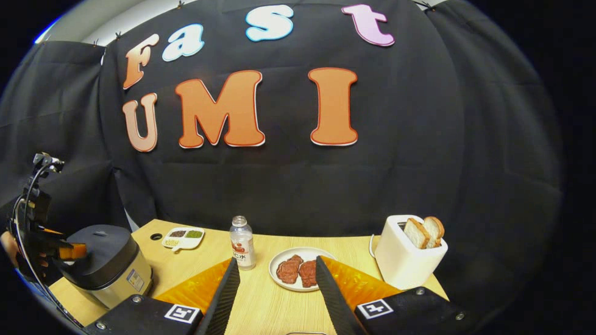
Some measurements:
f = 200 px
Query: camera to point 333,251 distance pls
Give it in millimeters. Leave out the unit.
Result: 609
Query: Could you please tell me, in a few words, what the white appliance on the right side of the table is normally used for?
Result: Toasting bread
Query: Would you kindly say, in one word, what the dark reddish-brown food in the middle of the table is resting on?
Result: Plate
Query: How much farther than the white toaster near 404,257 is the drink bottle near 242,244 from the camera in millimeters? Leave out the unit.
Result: 105
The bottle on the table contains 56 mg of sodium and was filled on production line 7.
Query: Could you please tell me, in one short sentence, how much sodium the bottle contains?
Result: The bottle contains 56 mg of sodium.
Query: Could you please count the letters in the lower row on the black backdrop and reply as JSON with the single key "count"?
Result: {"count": 3}
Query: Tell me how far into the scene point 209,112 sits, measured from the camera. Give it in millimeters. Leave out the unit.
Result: 648
